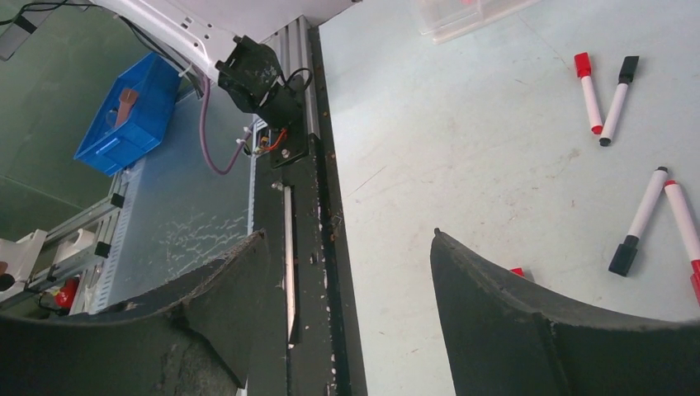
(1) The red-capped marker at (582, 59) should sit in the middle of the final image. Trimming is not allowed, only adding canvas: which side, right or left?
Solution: right
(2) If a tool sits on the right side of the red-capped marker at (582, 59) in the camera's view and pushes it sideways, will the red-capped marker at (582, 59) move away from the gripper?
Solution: no
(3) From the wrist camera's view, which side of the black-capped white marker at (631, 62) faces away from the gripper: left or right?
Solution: right
